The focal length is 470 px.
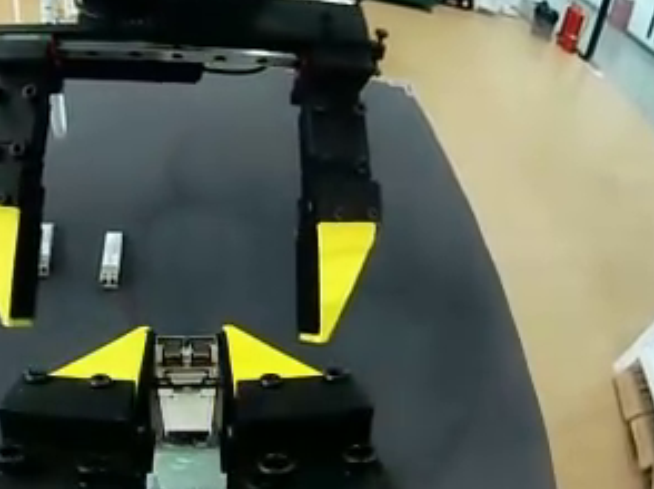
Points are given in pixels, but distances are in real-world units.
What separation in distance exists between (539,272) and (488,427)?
143.1 cm

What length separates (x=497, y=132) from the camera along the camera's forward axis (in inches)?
87.88

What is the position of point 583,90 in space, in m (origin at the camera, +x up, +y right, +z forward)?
(1.005, 1.991, 3.004)

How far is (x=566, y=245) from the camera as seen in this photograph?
1734 millimetres

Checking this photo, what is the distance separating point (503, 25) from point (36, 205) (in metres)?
4.308

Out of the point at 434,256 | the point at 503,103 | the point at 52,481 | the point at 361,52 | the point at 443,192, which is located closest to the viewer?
the point at 52,481

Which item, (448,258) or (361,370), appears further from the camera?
(448,258)

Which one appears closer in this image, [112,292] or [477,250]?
[112,292]

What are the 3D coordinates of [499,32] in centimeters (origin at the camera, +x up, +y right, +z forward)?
(164.0, 152.7, 344.2)

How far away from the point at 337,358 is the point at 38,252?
0.257m

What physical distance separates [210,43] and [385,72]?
248.0cm

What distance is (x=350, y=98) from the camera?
0.508 ft

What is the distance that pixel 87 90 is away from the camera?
1.682ft

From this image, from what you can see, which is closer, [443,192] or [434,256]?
[434,256]

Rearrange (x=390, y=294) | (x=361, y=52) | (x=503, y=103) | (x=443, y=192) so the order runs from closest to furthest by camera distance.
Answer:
(x=361, y=52), (x=390, y=294), (x=443, y=192), (x=503, y=103)

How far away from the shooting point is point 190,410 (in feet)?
0.361

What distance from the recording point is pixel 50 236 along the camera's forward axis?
0.347 m

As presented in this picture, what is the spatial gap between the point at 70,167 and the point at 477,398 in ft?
1.422

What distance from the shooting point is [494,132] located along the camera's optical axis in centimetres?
222.7

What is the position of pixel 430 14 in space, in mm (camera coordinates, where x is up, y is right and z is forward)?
(1754, 911, 3367)

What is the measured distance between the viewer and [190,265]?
37.5 cm

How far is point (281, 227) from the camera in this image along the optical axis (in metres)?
0.428

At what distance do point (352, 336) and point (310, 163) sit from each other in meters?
0.242
